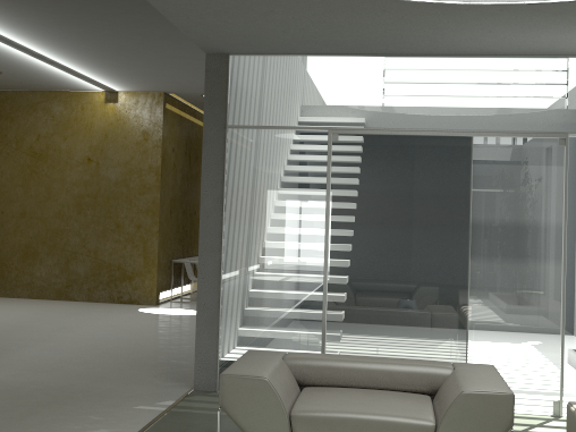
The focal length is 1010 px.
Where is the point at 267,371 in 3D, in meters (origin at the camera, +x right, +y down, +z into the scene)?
(-0.11, 0.82, 5.37)

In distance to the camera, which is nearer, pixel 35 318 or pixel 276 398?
pixel 276 398

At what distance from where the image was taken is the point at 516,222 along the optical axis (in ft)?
25.5

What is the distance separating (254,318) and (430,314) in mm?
1357

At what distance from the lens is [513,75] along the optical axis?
7805 millimetres

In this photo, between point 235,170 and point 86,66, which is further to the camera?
point 86,66

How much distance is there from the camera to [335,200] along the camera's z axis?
25.9ft

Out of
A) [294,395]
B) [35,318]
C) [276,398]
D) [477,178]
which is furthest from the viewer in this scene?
[35,318]

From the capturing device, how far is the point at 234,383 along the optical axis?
17.1 ft

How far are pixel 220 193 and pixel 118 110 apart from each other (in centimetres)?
784

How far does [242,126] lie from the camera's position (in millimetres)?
7960

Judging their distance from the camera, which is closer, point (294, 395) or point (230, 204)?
point (294, 395)

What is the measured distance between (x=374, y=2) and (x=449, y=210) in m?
2.26

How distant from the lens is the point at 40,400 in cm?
725

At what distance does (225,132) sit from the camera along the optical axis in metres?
8.03

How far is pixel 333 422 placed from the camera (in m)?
5.16

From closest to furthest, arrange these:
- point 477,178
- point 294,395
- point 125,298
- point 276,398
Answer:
point 276,398 → point 294,395 → point 477,178 → point 125,298

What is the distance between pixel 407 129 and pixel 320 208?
0.91m

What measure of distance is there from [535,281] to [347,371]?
7.92ft

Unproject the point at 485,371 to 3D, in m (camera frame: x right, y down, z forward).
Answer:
(1.09, 0.86, 5.75)

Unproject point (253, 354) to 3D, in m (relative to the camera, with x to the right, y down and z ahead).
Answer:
(-0.21, 0.82, 5.99)

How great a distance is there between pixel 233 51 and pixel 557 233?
2832 mm

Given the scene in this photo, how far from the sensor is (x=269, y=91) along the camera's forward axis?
8.00m
